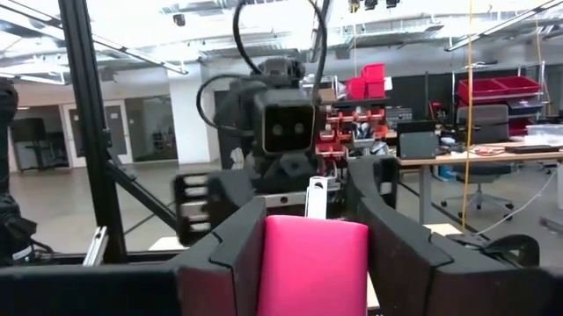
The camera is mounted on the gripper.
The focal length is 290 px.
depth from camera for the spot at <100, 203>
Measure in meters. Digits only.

0.539

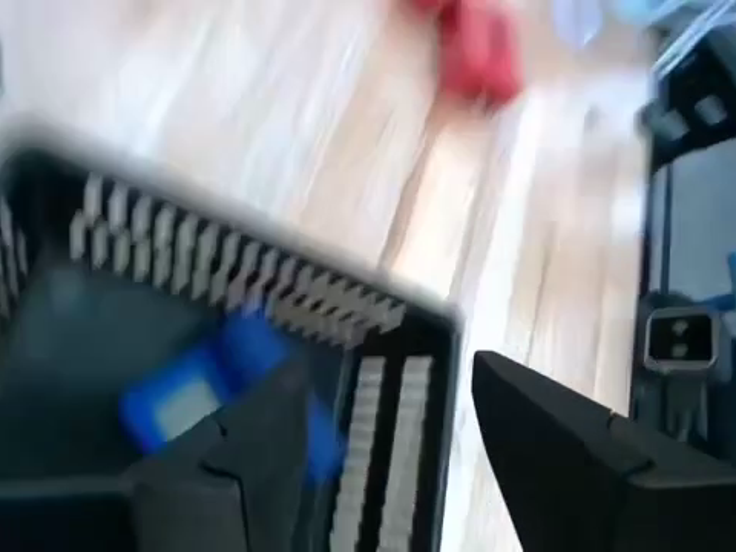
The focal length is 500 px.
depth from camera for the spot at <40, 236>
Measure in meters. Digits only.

0.154

